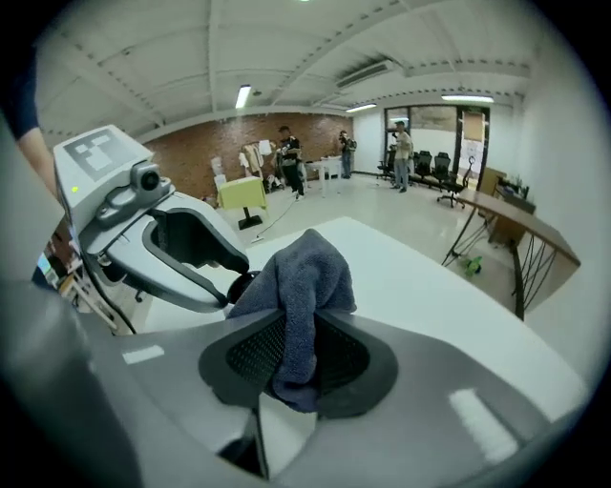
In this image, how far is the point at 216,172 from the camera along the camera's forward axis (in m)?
3.480

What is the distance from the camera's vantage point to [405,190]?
3.025m

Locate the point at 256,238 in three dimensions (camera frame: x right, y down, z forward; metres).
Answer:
(-0.650, -0.015, 1.950)

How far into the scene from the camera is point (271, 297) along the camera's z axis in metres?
0.101

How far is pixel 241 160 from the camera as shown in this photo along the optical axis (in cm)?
348.9

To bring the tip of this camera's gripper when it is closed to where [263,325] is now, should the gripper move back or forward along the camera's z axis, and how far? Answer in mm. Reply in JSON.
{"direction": "back", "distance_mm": 32}

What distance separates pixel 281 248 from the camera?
0.369m

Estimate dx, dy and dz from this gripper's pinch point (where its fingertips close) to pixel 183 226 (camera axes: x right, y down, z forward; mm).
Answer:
(-120, -67, 21)

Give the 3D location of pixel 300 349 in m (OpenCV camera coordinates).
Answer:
(-0.002, 0.072, 0.081)

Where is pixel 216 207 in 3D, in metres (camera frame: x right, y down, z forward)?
(-2.438, -0.915, 3.648)

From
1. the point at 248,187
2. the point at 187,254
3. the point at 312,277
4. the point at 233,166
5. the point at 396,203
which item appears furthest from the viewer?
the point at 233,166

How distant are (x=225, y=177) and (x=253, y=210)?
1.910m

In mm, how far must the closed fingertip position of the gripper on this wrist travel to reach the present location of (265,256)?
251

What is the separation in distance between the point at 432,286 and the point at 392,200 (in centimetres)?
304.2

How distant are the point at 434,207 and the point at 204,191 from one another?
5686 mm

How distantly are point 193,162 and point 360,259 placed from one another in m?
4.863

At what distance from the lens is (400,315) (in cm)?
17.6

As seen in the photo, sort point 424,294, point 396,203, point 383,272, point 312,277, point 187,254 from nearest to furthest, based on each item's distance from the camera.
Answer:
point 312,277 → point 187,254 → point 424,294 → point 383,272 → point 396,203

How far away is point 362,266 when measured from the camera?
0.919ft

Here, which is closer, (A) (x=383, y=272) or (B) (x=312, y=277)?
(B) (x=312, y=277)

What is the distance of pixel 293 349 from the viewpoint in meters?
0.081

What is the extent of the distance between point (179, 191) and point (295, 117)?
421.7 centimetres

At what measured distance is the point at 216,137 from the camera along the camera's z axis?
319.2 cm

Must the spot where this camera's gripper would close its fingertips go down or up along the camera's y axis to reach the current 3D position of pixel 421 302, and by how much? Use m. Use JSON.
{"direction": "down", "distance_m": 0.049}

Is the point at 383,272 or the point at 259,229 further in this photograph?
the point at 259,229

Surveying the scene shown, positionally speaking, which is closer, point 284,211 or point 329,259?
point 329,259

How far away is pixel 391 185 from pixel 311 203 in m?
2.535
